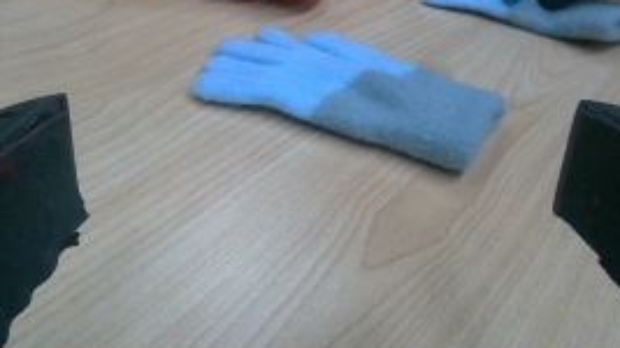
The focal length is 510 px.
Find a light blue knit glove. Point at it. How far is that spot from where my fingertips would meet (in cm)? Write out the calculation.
Where the fingertips would meet: at (312, 133), depth ≈ 11.4 cm
Light blue knit glove: at (321, 77), depth ≈ 23.1 cm
Ahead = object depth - fingertip depth = 23.1 - 11.4 = 11.7 cm
Right of the fingertips ≈ 1.4 cm
Down from the fingertips ≈ -1.8 cm
Total distance = sqrt(ahead^2 + right^2 + down^2) = sqrt(11.7^2 + 1.4^2 + (-1.8)^2) = 11.9 cm
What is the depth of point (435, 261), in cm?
16.2
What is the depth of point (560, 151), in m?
0.214
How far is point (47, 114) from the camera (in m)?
0.081
